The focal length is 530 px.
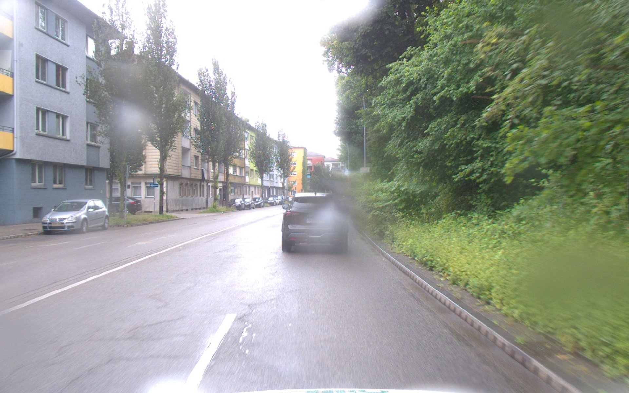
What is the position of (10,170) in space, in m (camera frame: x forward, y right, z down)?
(26.78, -15.66, -1.11)

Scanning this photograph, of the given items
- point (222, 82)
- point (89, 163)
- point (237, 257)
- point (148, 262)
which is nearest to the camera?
point (148, 262)

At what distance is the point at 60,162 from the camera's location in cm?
3050

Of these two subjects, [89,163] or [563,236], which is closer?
[563,236]

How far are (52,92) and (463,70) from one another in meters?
24.8

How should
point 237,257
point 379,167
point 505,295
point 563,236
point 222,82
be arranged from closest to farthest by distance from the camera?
1. point 505,295
2. point 563,236
3. point 237,257
4. point 379,167
5. point 222,82

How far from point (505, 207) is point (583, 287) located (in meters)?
8.67

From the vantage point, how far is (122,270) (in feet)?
35.0

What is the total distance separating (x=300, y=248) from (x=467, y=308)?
6.95 metres

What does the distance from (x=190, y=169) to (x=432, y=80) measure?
46.6 m

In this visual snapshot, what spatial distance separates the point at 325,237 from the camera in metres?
13.5

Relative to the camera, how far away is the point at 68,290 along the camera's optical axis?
8.59 metres

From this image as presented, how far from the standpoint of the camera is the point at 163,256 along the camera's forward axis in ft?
43.3

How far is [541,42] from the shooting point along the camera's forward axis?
16.9 ft

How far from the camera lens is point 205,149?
5257 centimetres

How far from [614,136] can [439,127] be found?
884 centimetres

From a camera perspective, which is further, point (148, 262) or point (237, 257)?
point (237, 257)

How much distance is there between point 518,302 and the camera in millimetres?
6295

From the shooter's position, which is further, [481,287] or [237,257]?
[237,257]

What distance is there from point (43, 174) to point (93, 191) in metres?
5.75

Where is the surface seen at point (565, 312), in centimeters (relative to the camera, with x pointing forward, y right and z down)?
(503, 234, 108)

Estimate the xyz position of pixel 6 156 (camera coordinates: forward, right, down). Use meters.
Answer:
(26.68, -15.80, -1.79)

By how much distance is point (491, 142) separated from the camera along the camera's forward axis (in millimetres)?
13112
